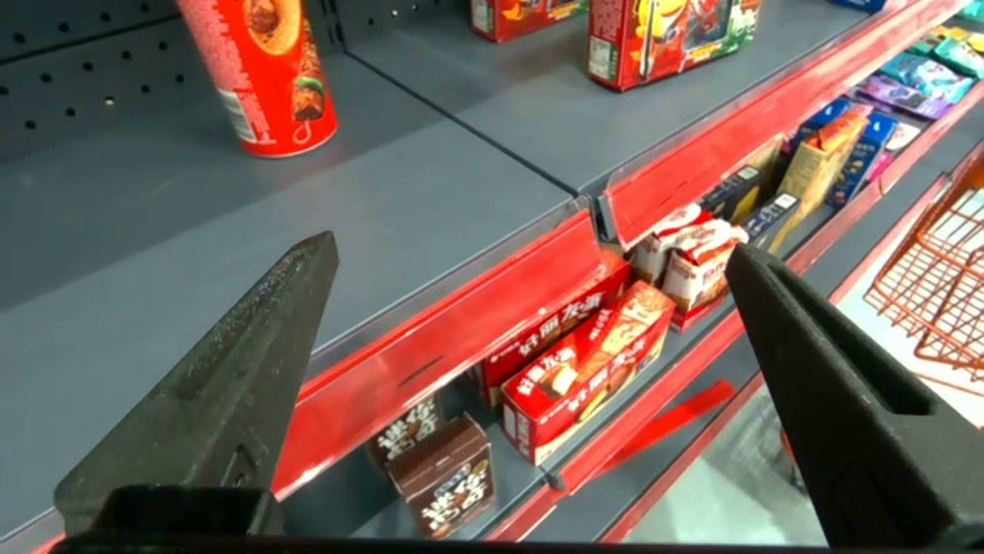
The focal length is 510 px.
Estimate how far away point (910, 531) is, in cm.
7.1
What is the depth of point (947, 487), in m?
0.069
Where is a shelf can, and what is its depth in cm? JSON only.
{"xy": [263, 70], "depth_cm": 28.8}
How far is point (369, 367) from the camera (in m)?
0.235
